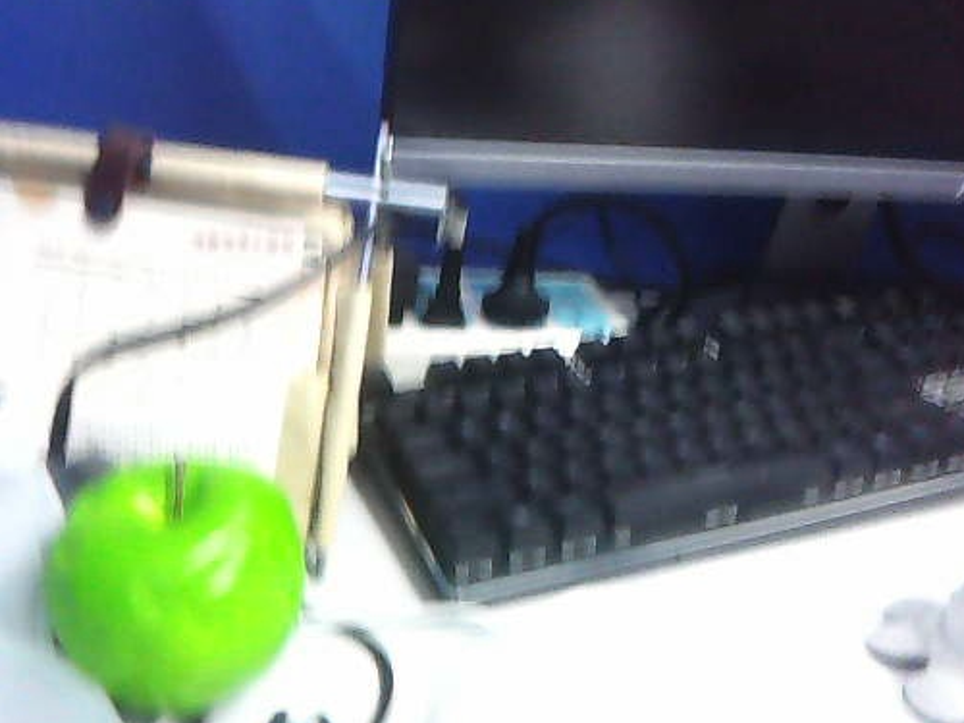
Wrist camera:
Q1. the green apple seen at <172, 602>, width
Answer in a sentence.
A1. The breadth of the green apple seen at <172, 602> is about 76 mm.

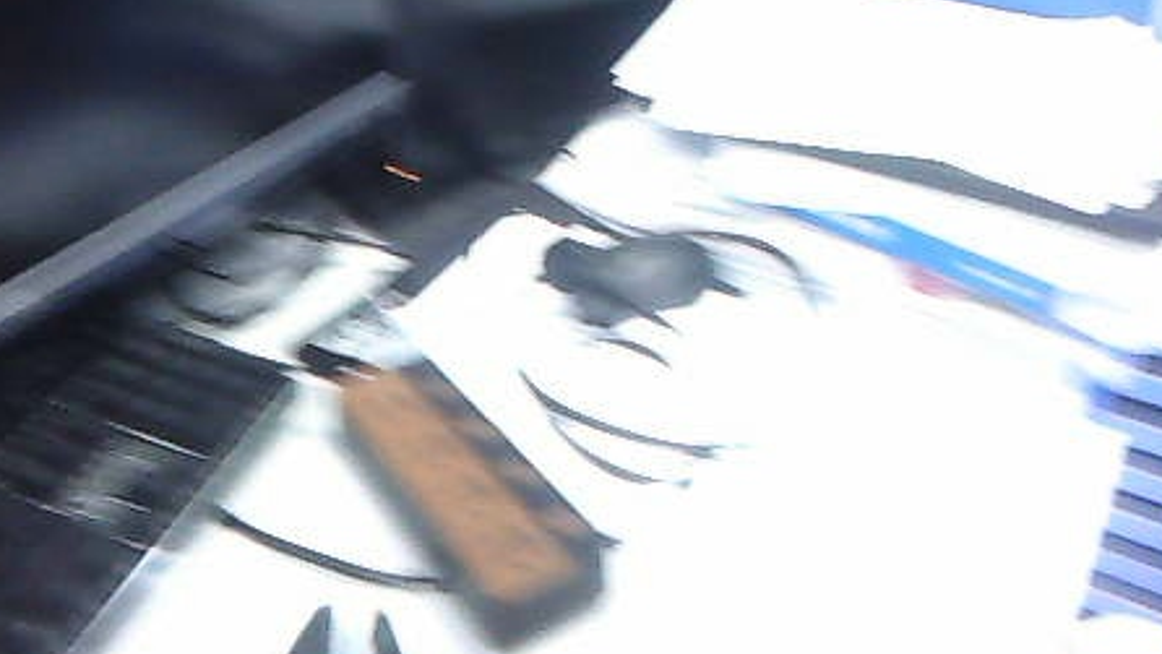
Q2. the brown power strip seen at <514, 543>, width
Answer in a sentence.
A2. The breadth of the brown power strip seen at <514, 543> is about 68 mm.

